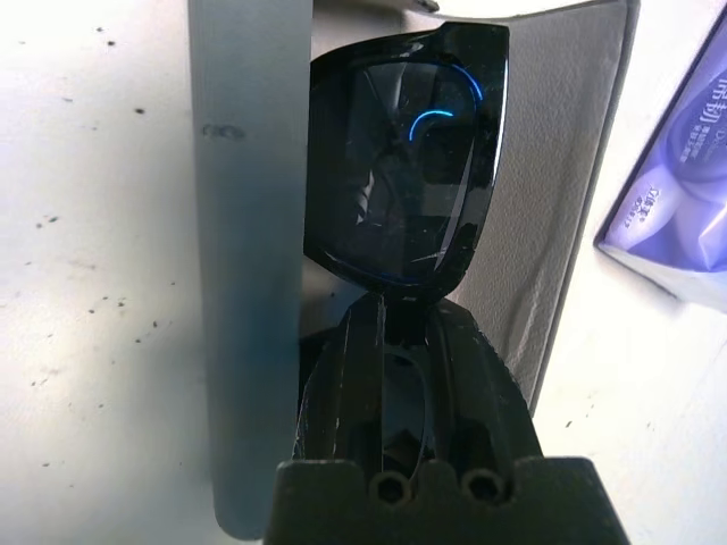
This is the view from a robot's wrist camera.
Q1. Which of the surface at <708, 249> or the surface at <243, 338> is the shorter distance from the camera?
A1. the surface at <243, 338>

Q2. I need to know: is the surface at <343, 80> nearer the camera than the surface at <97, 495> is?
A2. yes

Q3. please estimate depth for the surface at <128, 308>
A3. approx. 11.4 cm

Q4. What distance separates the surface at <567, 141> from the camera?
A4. approx. 10.5 cm

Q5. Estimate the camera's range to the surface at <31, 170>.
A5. approx. 9.4 cm

